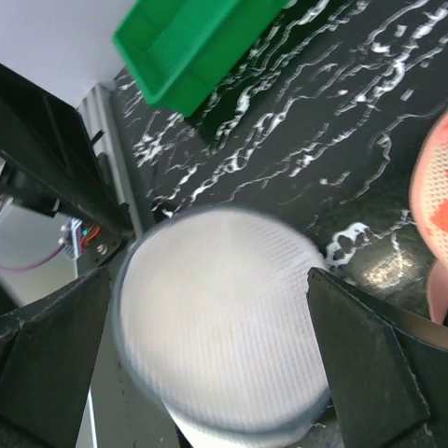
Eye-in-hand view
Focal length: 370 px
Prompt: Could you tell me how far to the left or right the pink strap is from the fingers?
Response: Right: 6.0 in

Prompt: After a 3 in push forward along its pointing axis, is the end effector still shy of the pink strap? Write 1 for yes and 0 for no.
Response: 0

